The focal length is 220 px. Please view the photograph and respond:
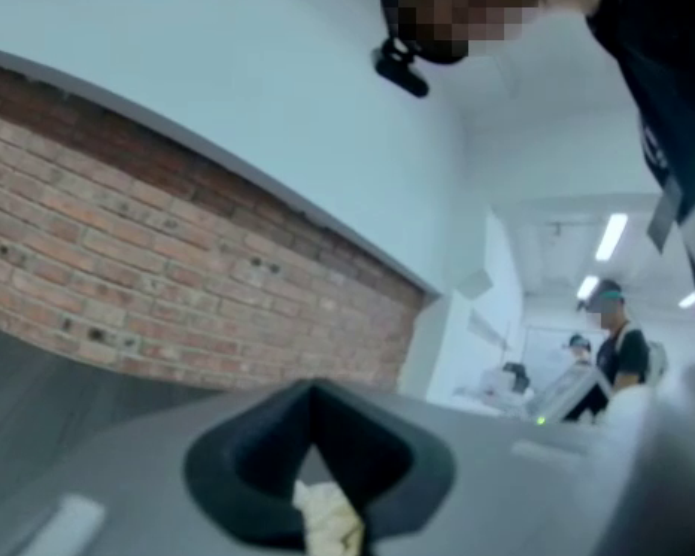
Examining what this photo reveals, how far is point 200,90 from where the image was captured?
15.01 inches

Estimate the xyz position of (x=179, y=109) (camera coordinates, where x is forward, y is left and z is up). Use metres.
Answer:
(0.357, 0.377, 0.401)

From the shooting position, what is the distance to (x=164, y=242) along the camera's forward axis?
0.47 m

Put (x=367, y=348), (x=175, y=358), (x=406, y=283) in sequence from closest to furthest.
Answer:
(x=175, y=358)
(x=367, y=348)
(x=406, y=283)

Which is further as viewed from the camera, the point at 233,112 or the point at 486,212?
the point at 486,212

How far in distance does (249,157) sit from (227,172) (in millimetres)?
129

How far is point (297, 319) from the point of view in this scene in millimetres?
791

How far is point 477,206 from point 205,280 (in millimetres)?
1560

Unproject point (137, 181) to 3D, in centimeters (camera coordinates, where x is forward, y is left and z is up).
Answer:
(40.1, 53.3, 25.5)

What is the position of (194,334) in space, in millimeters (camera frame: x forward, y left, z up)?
(542, 431, -168)

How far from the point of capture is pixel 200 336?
1.817 ft

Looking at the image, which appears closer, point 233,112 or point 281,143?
point 233,112

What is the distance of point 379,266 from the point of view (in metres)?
1.10

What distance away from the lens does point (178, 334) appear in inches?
20.03

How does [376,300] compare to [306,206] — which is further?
[376,300]

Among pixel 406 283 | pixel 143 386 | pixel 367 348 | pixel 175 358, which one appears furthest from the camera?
pixel 406 283

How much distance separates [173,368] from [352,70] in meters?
1.27

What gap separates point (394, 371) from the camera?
1286 mm

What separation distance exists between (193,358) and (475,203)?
1695mm

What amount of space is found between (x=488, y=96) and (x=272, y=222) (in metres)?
2.14

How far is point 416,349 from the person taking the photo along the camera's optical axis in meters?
1.36

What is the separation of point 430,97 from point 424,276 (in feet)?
3.89

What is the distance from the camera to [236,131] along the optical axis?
46.4 cm
